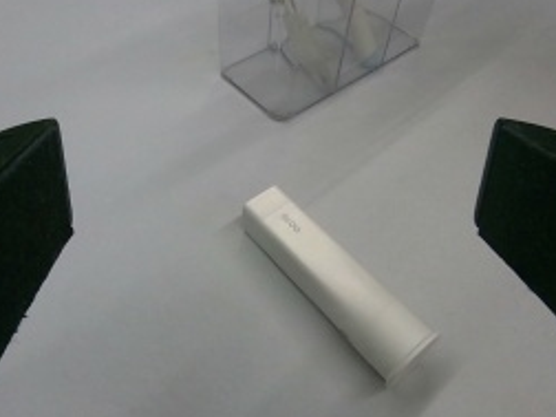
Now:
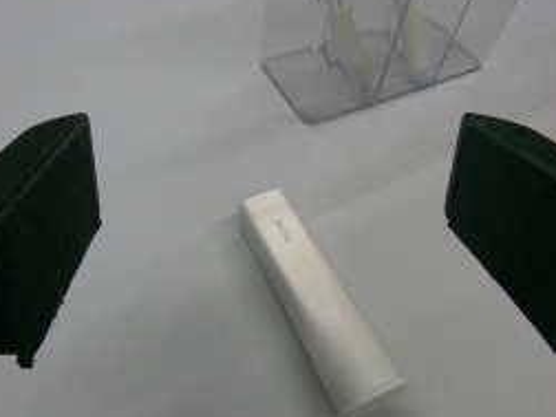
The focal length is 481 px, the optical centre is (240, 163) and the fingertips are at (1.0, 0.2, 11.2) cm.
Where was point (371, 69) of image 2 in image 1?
[328, 61]
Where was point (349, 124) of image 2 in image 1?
[317, 115]
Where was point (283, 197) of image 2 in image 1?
[281, 192]
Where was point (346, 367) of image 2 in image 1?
[383, 335]
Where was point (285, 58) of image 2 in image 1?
[244, 62]
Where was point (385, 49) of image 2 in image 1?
[337, 40]
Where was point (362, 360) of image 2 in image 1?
[395, 324]
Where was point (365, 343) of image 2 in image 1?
[392, 308]
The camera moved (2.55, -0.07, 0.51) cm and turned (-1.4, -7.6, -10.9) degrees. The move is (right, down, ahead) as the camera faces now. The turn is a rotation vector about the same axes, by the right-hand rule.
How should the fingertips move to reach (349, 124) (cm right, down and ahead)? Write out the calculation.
Same point in image 1: (317, 115)
Lens distortion: small
Without the rotation = (317, 115) rotated by (1.4, 7.6, 10.9) degrees = (393, 124)
Shift in x = 393 - 349 = 44 px
Pixels from centre = 393 - 240 = 153 px
Depth = (focal length * move right - pixels from centre * move ahead) / shift = (481 * 2.55 - 153 * 0.51) / 44 = (1226.55 - 78.03) / 44 = 1148.52 / 44 = 26.1 cm
Right of the camera = (x - centre x) * depth / focal length = (349 - 240) * 26.1 / 481 = 5.9 cm
Down from the camera = (y - centre y) * depth / focal length = (124 - 163) * 26.1 / 481 = -2.1 cm
Offset = (right, down, depth) - fingertips = (5.9, -2.1, 26.1) - (1.0, 0.2, 11.2) = (4.9, -2.3, 14.9) cm
If I closed now, would that point be between the fingertips? no
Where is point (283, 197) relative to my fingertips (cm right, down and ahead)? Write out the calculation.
Same point in image 1: (281, 192)
Lens distortion: small
Without the rotation = (281, 192) rotated by (1.4, 7.6, 10.9) degrees = (341, 194)
Shift in x = 341 - 283 = 58 px
Pixels from centre = 341 - 240 = 101 px
Depth = (focal length * move right - pixels from centre * move ahead) / shift = (481 * 2.55 - 101 * 0.51) / 58 = (1226.55 - 51.51) / 58 = 1175.04 / 58 = 20.3 cm
Right of the camera = (x - centre x) * depth / focal length = (283 - 240) * 20.3 / 481 = 1.8 cm
Down from the camera = (y - centre y) * depth / focal length = (197 - 163) * 20.3 / 481 = 1.4 cm
Offset = (right, down, depth) - fingertips = (1.8, 1.4, 20.3) - (1.0, 0.2, 11.2) = (0.8, 1.2, 9.1) cm
If I closed now, would that point be between the fingertips? no
